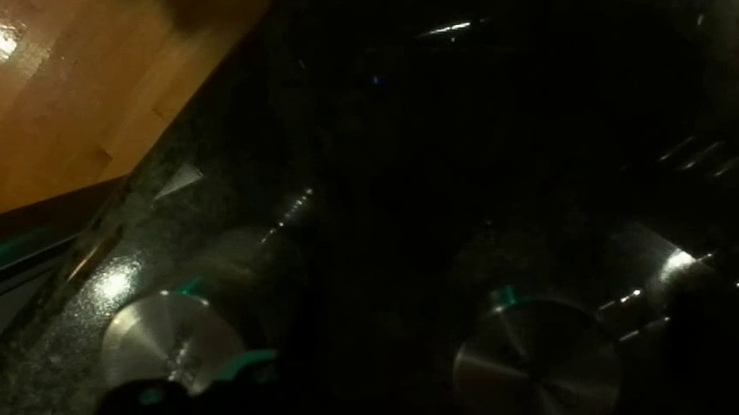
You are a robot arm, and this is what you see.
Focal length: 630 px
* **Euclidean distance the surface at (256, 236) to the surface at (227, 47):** 1003 mm
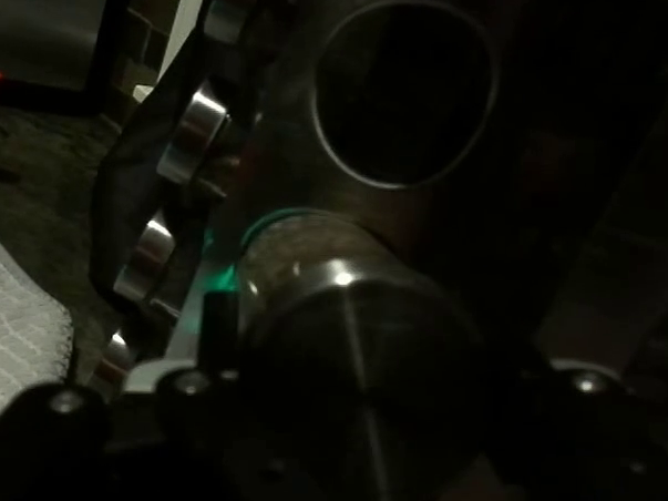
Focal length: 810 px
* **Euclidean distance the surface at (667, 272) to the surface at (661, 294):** 7 mm
